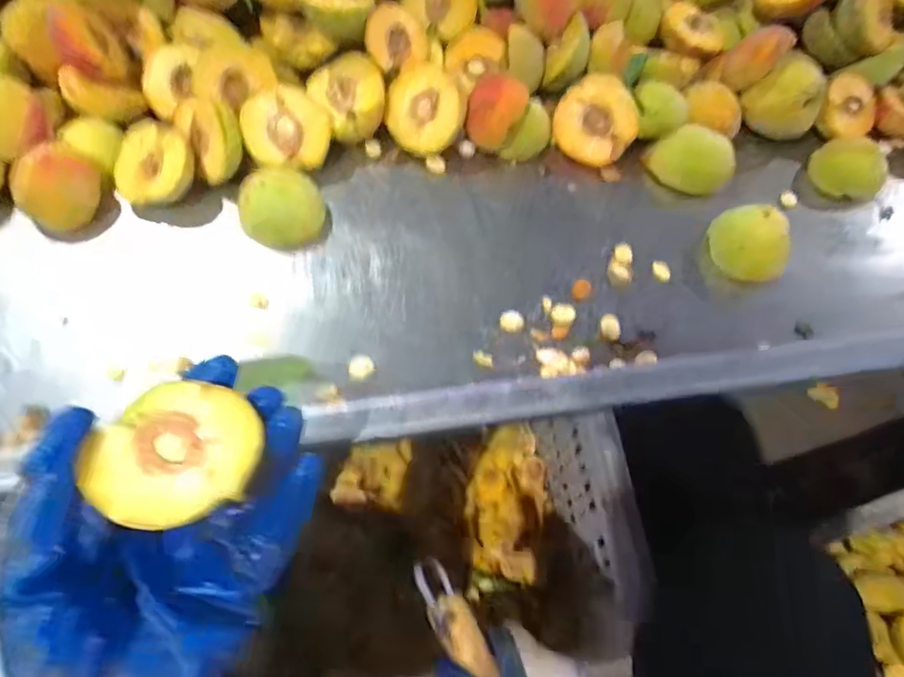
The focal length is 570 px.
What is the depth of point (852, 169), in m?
0.463
